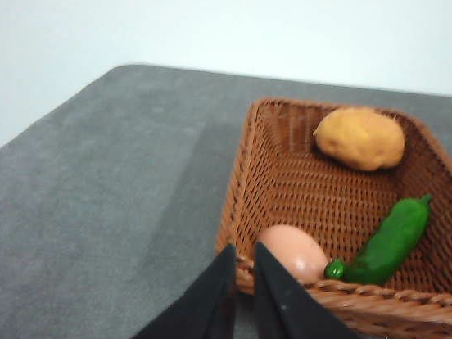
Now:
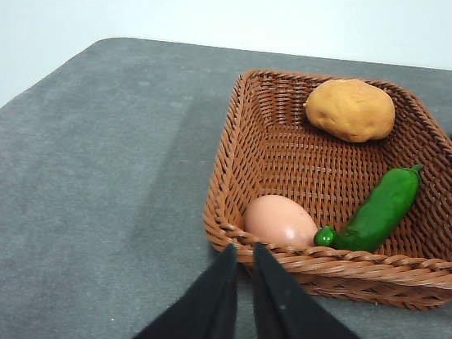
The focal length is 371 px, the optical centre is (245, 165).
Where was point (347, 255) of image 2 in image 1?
[357, 289]
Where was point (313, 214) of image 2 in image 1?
[323, 244]
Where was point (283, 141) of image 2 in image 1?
[293, 168]
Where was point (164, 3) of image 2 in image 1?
[179, 32]
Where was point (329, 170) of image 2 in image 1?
[339, 199]
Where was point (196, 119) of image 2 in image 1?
[208, 146]
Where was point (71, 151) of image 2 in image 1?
[87, 176]
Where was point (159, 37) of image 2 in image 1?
[173, 64]
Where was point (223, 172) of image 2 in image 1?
[235, 201]
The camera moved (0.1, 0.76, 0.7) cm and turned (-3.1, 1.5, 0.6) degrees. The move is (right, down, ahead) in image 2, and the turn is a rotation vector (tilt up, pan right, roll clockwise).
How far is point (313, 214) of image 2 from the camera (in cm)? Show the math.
Match in image 1: (323, 244)
Lens distortion: small
Without the rotation = (323, 244) rotated by (3.1, -1.5, -0.6) degrees = (313, 222)
Parallax in y = 222 - 214 = 8 px, too small to triangulate
Depth by eye ≈ 30.6 cm
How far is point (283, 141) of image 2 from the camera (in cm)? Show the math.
Match in image 1: (293, 168)
Lens distortion: small
Without the rotation = (293, 168) rotated by (3.1, -1.5, -0.6) degrees = (283, 147)
Parallax in y = 147 - 141 = 6 px, too small to triangulate
Depth by eye ≈ 40.6 cm
